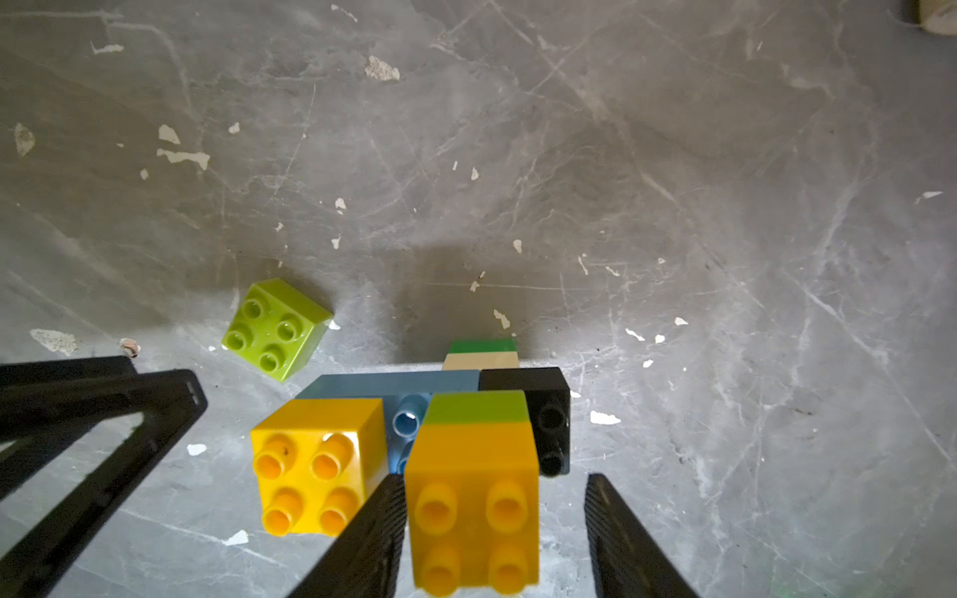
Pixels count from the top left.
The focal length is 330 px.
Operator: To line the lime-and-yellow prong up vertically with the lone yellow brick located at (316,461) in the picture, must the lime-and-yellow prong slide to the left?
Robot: yes
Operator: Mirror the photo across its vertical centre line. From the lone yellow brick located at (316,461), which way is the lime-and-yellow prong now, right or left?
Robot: left
